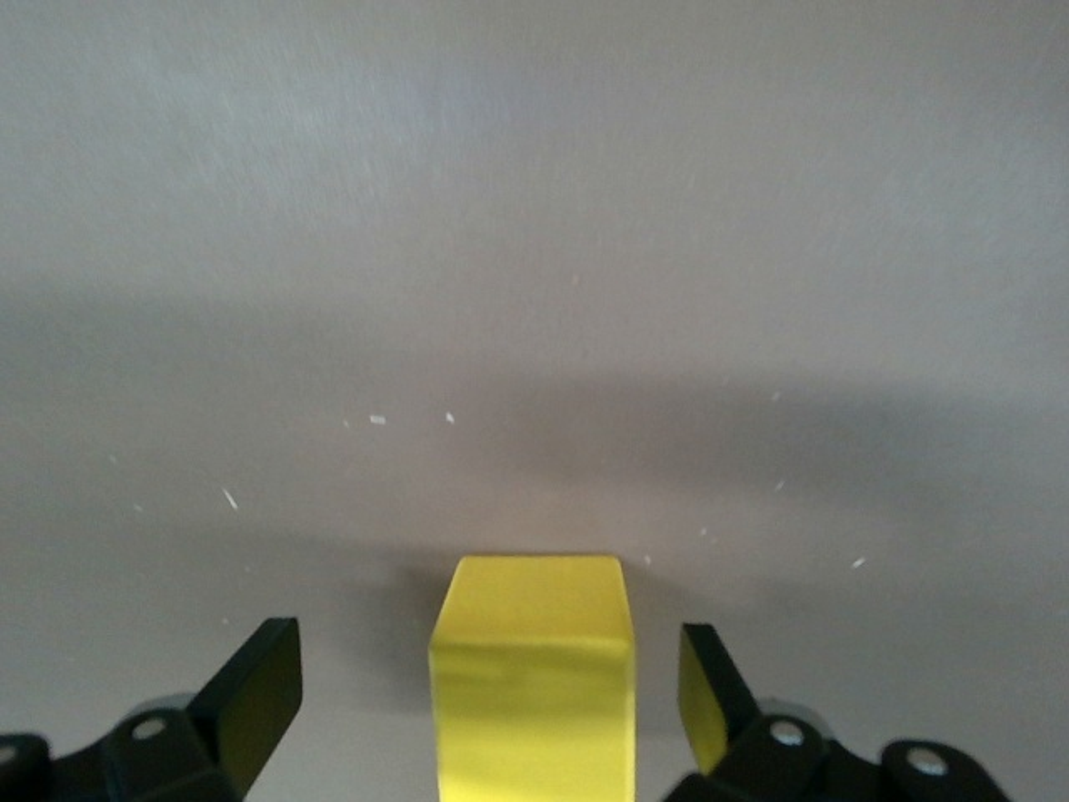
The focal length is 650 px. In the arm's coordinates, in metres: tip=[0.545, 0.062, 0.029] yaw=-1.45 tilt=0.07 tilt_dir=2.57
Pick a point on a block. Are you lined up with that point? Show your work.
Block: at (535, 689)
Spot straight below the gripper: (496, 638)
Gap right in the picture ≈ 0.010 m
Gap up in the picture ≈ -0.006 m
Picture right, in the arm's axes = (cos(yaw), sin(yaw)) = (cos(-1.45), sin(-1.45)) = (0.121, -0.993)
Picture up, in the arm's axes = (-sin(yaw), cos(yaw)) = (0.993, 0.121)
Move = gap right × picture right + gap up × picture up = 0.010 × (0.121, -0.993) + (-0.006) × (0.993, 0.121) = (-0.005, -0.011) m
New position = tip + move = (0.545, 0.062) + (-0.005, -0.011) = (0.540, 0.051) m
Length of the move = √((-0.005)² + (-0.011)²) = 0.012 m
Lined up (within 0.02 m)? 0.012 < 0.02, so yes
